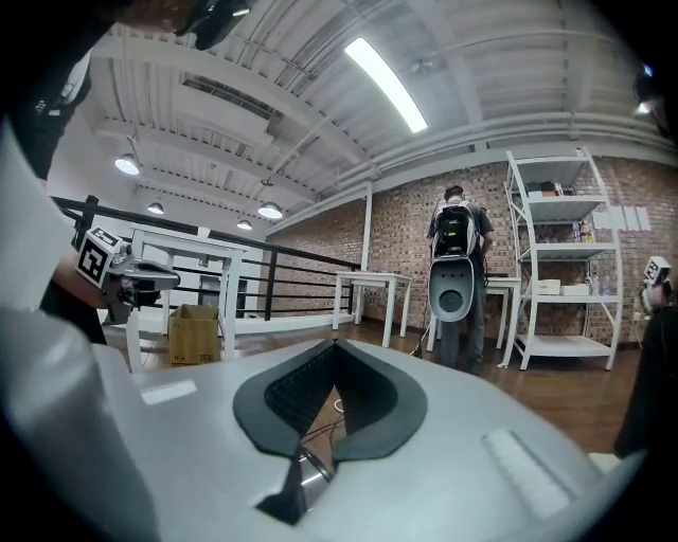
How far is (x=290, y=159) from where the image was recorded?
254.6cm

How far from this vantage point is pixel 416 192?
218.3 cm

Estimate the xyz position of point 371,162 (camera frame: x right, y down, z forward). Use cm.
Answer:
(52.0, -166.7, 226.6)

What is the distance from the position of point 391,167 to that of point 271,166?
2.486 meters

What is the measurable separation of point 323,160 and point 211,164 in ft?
8.770

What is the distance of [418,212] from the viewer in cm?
214.5

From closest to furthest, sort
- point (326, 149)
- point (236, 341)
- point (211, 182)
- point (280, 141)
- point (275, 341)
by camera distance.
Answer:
point (236, 341), point (275, 341), point (280, 141), point (326, 149), point (211, 182)

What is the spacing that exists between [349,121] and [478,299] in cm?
269.0

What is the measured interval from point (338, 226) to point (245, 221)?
11.539 feet

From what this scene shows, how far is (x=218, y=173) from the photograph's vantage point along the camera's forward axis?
3.061 m

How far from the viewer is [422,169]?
6.924ft

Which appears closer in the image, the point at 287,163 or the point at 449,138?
the point at 449,138

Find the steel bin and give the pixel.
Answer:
(308, 471)

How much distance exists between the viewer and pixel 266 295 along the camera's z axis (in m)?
1.668

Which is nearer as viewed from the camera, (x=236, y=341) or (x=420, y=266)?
(x=236, y=341)

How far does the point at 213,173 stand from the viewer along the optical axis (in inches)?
118.81

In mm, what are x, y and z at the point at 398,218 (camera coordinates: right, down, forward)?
(947, -756, 2375)

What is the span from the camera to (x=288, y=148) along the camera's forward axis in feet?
7.397
